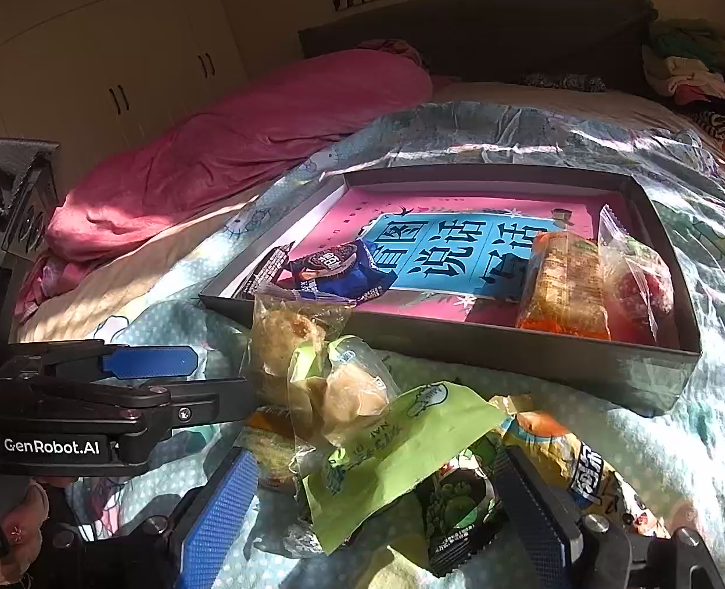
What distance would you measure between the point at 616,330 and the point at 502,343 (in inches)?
2.25

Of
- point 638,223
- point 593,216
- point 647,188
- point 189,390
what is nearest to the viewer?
point 189,390

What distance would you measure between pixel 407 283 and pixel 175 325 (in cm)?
17.6

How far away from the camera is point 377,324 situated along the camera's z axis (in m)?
0.171

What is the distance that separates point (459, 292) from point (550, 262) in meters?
0.060

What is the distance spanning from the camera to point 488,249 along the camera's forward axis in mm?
242

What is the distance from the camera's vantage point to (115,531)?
146 millimetres

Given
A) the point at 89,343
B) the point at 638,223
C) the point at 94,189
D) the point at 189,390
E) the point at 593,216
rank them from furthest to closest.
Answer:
the point at 94,189 → the point at 593,216 → the point at 638,223 → the point at 89,343 → the point at 189,390

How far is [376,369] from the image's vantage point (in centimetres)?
15.2

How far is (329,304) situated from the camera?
17.4 cm

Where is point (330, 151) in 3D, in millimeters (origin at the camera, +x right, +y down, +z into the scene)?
(-57, -252, 591)

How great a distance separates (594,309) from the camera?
0.138 m

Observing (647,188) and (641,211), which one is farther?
(647,188)

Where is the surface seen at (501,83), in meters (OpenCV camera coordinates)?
(0.694, -1.144, 1.536)

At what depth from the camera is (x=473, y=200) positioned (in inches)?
12.45

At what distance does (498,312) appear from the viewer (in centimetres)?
19.0

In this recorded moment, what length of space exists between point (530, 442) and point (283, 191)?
0.483m

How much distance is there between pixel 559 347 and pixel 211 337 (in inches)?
8.51

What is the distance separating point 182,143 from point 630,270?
30.80 inches

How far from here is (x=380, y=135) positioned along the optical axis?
0.645 m

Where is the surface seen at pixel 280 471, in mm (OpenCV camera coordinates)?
(-36, 75, 137)

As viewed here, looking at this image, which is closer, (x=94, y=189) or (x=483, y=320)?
(x=483, y=320)

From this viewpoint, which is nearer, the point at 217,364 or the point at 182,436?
the point at 182,436
